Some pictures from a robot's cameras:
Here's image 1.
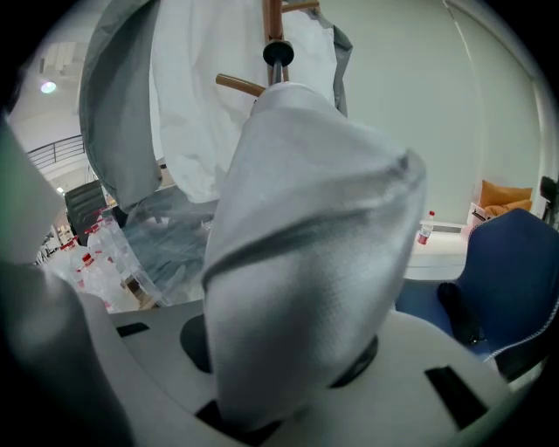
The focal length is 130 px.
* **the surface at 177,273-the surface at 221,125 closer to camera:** surface at 221,125
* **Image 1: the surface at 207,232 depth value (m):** 0.527
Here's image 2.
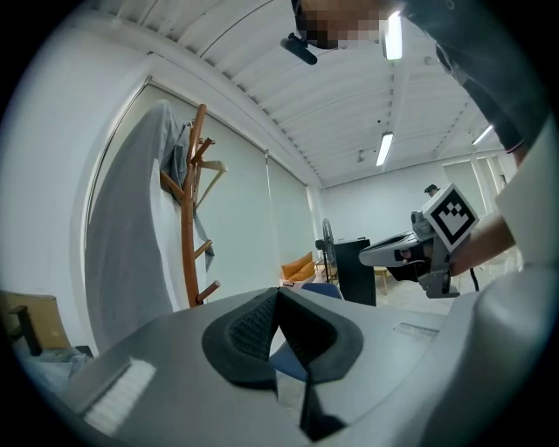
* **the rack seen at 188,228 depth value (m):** 0.306
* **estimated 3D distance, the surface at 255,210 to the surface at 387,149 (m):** 2.750
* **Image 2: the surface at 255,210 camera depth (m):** 1.384
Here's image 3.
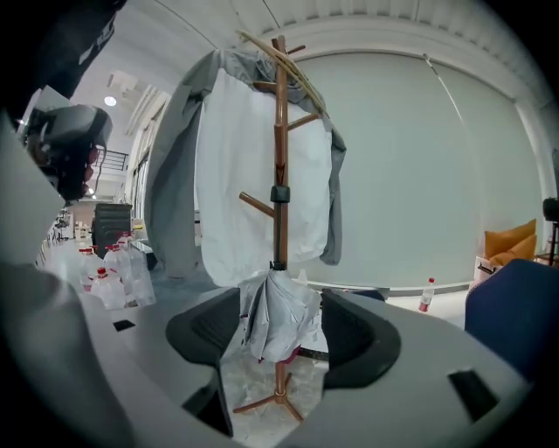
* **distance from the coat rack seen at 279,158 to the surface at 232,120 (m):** 0.149
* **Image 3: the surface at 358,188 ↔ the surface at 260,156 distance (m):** 0.648
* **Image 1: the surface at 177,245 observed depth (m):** 0.395
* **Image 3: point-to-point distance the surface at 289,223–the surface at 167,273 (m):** 0.287
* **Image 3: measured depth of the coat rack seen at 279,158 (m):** 0.253
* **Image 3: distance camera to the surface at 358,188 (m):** 0.703
